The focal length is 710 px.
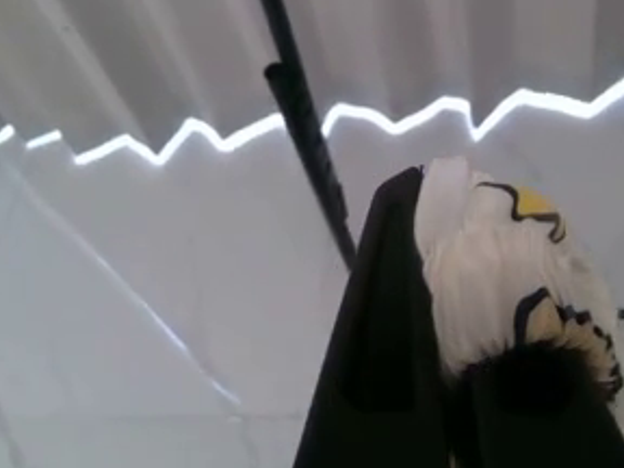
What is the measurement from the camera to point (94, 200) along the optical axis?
1627 millimetres

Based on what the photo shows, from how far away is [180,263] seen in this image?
1.50m

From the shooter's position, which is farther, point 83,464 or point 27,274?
point 27,274

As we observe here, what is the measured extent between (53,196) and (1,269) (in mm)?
196

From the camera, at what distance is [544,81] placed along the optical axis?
1.49m

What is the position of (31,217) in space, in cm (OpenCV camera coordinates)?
(-62.5, -3.7, 163.9)

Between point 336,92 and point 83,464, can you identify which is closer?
point 83,464

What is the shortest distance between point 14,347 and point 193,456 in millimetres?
469

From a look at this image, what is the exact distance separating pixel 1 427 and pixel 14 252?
398 mm

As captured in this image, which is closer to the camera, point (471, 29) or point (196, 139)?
point (471, 29)

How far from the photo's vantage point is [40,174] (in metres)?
1.70

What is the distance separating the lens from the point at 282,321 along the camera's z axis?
4.527 feet

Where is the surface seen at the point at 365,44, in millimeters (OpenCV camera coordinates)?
(114, -395, 1457)

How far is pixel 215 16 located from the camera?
1426mm

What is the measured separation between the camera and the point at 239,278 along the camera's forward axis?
4.765 feet

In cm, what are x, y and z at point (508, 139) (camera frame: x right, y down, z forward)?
(42.2, -20.1, 147.5)

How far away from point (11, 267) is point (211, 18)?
691 mm

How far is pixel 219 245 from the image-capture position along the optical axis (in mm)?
1497

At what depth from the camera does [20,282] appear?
5.113 feet

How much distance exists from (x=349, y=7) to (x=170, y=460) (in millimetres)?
911

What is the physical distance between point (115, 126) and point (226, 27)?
421 millimetres
